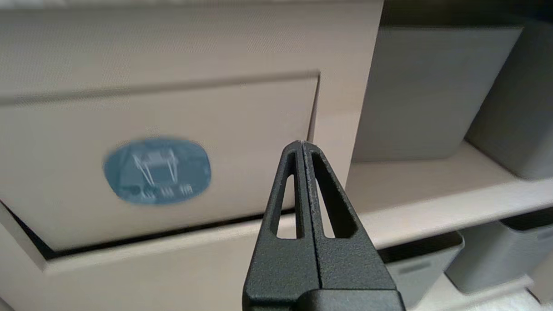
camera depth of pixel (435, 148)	0.665 m
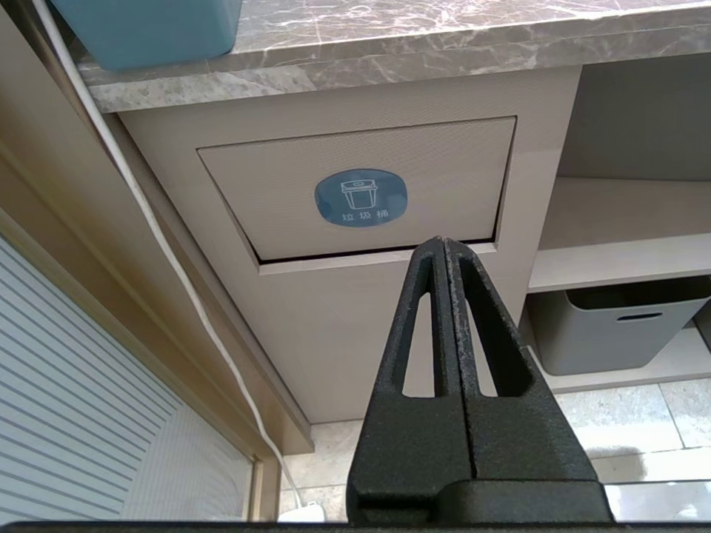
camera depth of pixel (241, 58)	0.356 m
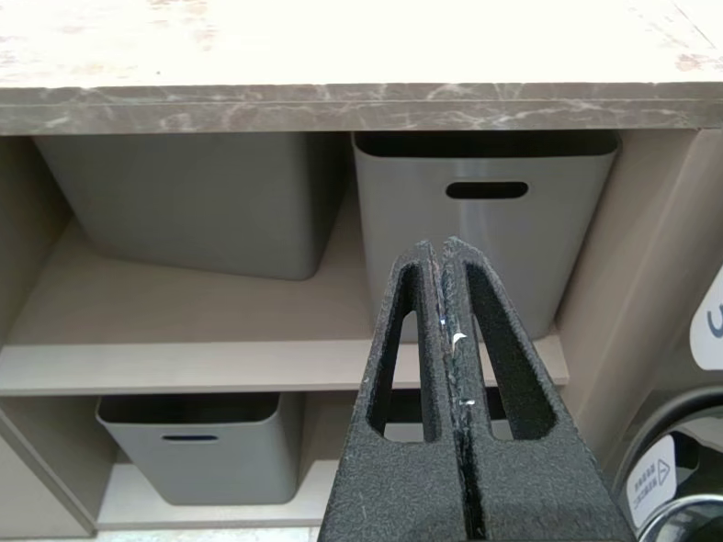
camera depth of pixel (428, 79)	0.399 m
